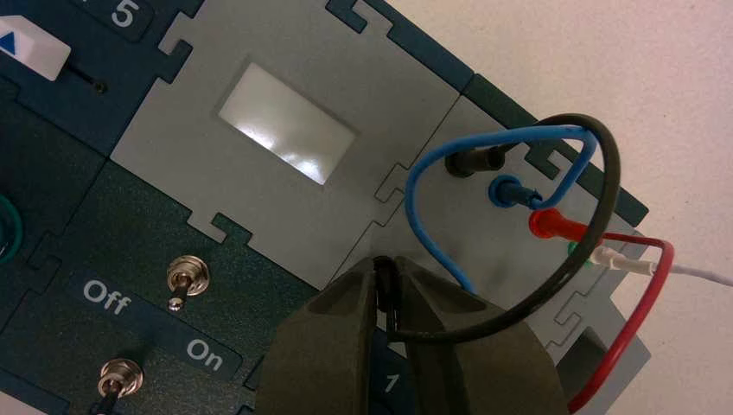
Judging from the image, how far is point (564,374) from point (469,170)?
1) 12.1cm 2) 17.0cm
1)
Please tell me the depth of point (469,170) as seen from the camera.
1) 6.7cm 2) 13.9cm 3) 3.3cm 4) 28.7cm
2)
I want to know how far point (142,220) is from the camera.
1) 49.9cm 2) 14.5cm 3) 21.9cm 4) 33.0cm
2)
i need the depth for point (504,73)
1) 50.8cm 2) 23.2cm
2)
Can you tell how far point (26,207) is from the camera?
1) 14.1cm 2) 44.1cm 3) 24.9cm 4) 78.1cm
1)
